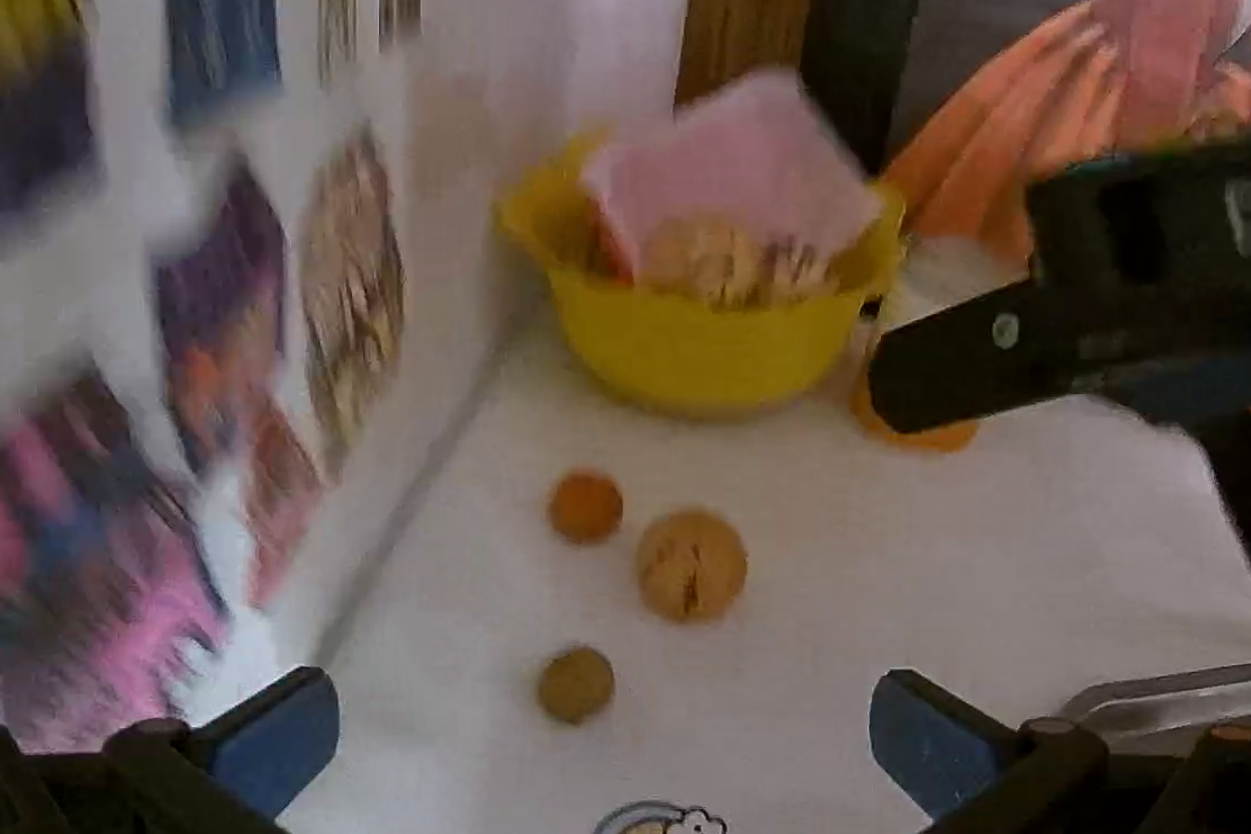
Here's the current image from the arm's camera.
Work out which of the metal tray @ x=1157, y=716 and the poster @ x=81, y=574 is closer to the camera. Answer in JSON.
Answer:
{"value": "poster"}
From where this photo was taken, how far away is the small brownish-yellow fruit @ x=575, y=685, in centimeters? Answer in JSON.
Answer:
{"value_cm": 29.2}
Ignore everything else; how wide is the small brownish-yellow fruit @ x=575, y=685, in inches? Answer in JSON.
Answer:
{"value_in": 1.1}
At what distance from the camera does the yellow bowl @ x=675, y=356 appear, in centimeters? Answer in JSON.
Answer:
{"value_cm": 39.4}
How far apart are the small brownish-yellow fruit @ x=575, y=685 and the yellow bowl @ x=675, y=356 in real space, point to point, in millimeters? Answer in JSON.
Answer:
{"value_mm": 173}
